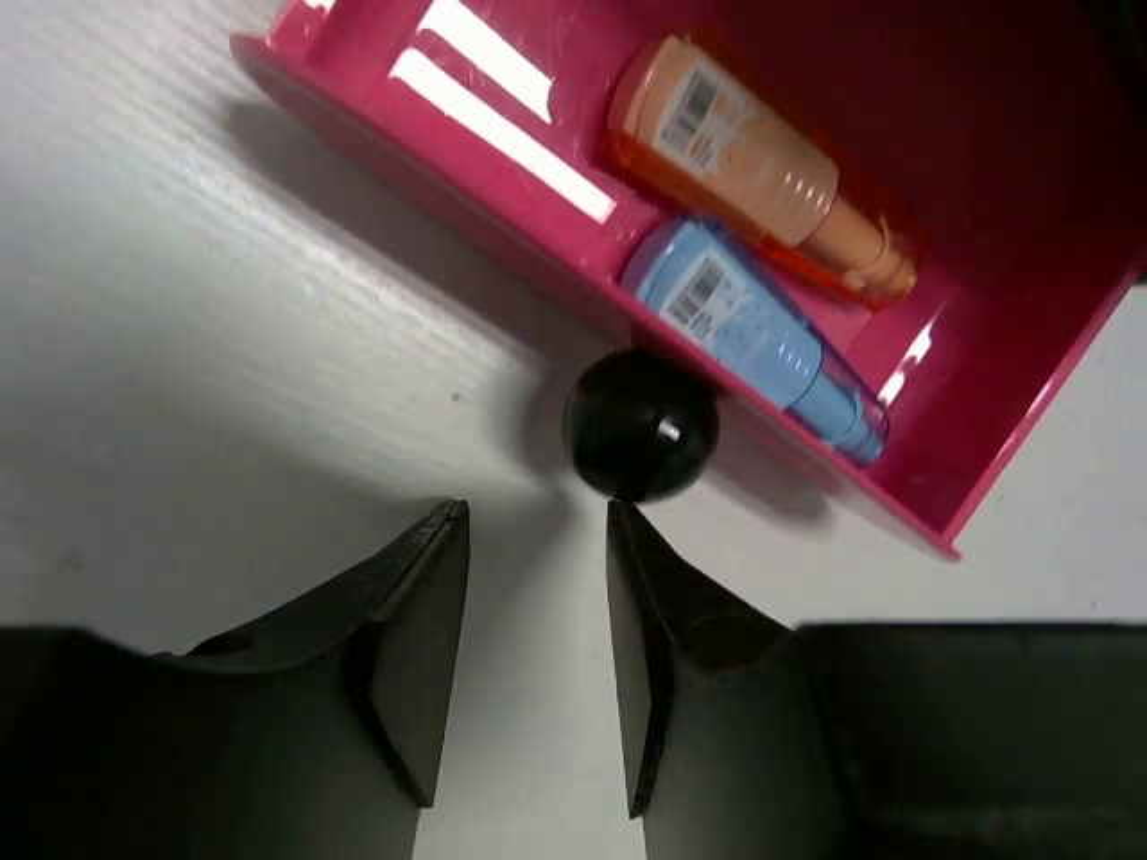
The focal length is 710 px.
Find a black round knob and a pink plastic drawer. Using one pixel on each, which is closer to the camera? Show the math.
Black round knob: at (638, 421), depth ≈ 13.0 cm
Pink plastic drawer: at (986, 111), depth ≈ 16.6 cm
Depths: 13.0 < 16.6
Answer: black round knob
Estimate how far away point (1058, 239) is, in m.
0.174
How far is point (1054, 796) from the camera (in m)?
0.030
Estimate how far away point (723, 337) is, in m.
0.140
